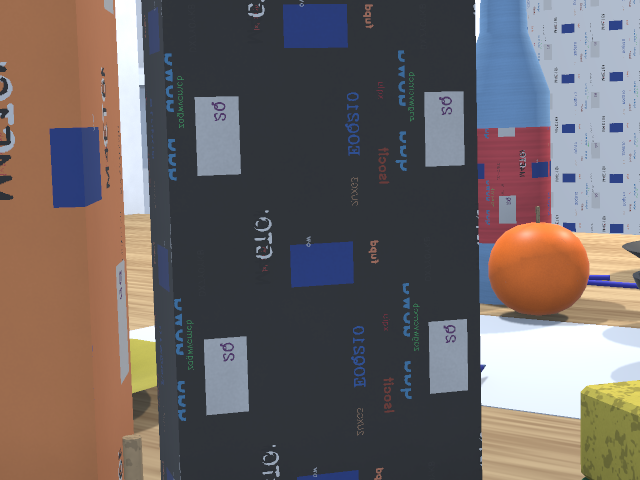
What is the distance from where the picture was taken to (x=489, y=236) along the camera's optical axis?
2.625 feet

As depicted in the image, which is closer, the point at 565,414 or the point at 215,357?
the point at 215,357

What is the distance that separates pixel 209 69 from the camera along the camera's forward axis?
323 millimetres

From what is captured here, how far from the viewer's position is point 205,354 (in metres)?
0.329

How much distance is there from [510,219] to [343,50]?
1.570 feet

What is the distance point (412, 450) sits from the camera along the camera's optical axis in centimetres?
34.9

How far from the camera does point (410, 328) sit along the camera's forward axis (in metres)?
0.345

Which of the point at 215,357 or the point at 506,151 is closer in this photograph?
the point at 215,357

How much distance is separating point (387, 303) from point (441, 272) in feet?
0.059

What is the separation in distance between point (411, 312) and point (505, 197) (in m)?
0.461

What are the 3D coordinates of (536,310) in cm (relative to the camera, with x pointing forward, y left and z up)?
(73.7, -13.0, -4.2)

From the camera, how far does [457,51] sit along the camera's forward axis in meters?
0.342

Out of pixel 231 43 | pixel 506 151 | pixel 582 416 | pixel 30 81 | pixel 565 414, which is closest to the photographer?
pixel 231 43

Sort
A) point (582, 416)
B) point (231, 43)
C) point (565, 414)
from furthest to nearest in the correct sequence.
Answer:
point (565, 414) → point (582, 416) → point (231, 43)

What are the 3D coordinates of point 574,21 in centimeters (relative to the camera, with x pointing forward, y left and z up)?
(418.0, -86.8, 74.5)

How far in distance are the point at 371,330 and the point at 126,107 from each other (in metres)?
1.377

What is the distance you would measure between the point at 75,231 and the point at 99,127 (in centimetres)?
4.6

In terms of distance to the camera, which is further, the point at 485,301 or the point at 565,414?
the point at 485,301

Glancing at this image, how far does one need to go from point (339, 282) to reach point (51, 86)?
0.099 metres

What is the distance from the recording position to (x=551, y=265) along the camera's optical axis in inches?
28.48

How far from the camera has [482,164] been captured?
798 mm

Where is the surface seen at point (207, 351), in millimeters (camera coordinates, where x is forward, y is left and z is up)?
(329, 30, -30)

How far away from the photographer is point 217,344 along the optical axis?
330 millimetres
